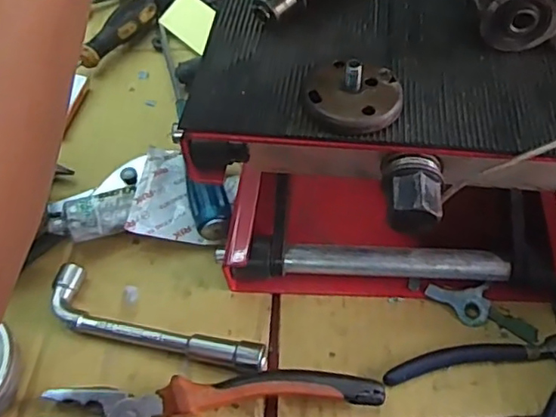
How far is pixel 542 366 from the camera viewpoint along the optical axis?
13.76 inches

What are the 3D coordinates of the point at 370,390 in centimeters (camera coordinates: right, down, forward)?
(5.5, 10.3, 33.8)

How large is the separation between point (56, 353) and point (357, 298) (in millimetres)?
197

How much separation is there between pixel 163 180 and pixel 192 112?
0.529 feet

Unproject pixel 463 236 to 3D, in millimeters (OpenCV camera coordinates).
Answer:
(130, 19, 389)

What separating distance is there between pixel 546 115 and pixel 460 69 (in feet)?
0.166

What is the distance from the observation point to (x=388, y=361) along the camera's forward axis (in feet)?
1.200

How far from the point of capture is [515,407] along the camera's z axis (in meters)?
0.341

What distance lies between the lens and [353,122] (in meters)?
0.265

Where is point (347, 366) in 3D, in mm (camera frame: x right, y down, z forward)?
(45, 98, 367)

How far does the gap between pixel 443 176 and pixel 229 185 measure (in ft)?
0.679

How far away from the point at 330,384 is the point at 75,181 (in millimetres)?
263

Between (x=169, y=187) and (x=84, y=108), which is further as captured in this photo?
(x=84, y=108)

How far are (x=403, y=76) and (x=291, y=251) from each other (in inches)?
5.93

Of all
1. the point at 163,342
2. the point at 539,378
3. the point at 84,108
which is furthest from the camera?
the point at 84,108

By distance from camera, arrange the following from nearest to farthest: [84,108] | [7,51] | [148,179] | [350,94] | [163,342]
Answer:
[7,51]
[350,94]
[163,342]
[148,179]
[84,108]

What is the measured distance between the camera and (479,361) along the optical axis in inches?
14.02

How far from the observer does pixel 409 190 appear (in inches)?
10.26

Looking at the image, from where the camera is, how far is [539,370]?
34.9cm

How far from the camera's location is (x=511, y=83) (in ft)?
0.931

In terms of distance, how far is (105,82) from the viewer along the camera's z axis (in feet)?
1.778

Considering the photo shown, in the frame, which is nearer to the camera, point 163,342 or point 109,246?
point 163,342

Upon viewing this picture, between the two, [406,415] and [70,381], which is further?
[70,381]
